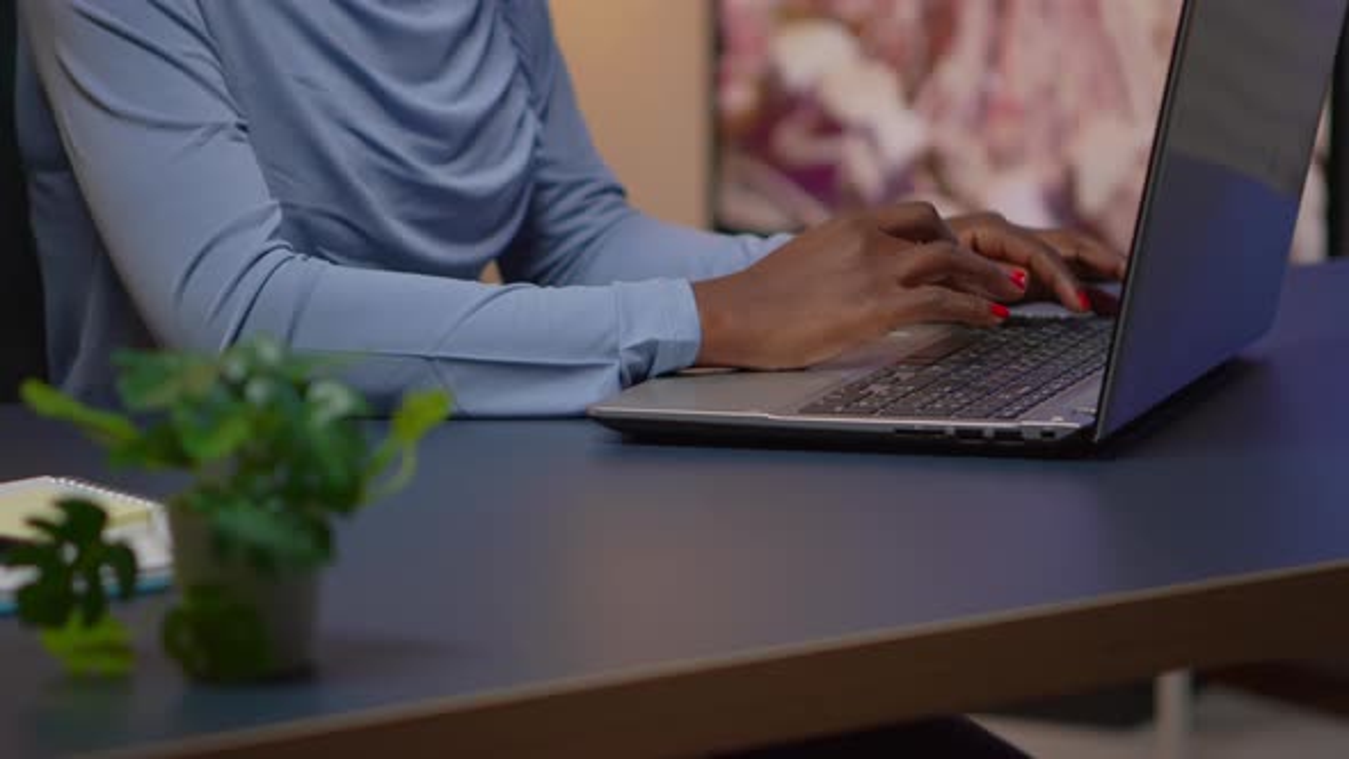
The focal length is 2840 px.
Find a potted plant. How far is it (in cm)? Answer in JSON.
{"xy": [229, 497], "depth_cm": 121.7}
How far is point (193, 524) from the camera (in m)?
1.225
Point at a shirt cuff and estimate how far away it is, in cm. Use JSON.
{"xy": [657, 328], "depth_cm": 182.4}
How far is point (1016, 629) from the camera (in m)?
1.331
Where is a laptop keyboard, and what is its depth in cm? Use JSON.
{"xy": [979, 373], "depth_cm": 178.0}
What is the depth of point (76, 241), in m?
2.063
